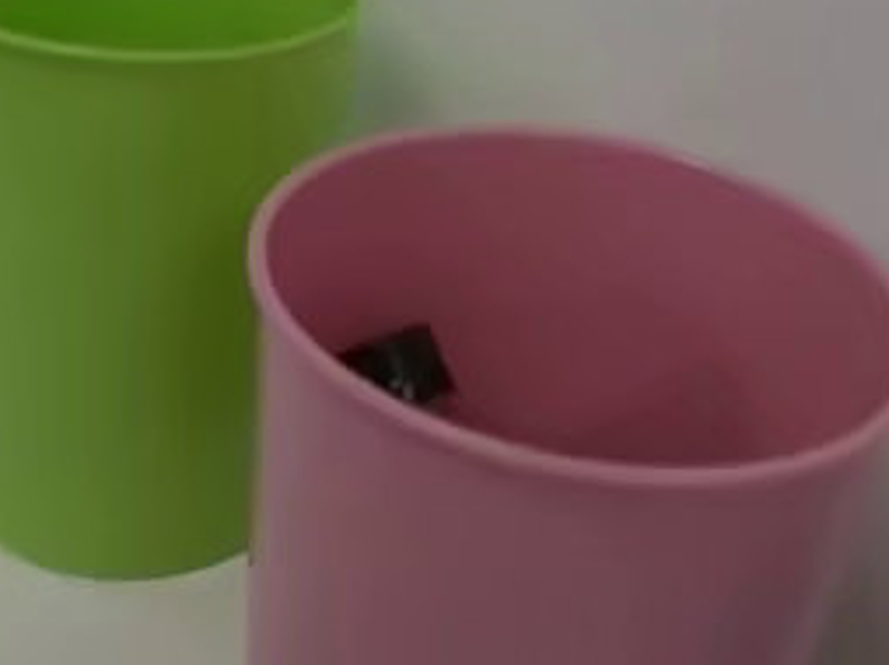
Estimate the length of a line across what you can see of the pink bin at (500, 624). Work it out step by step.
Physical size ≈ 13.9 cm
Edges: (253, 620), (820, 630)
Size in pixels = sqrt((820 - 253)^2 + (630 - 620)^2) = 567 px
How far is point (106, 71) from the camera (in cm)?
43.7
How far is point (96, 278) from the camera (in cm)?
47.3
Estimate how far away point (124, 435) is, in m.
0.50
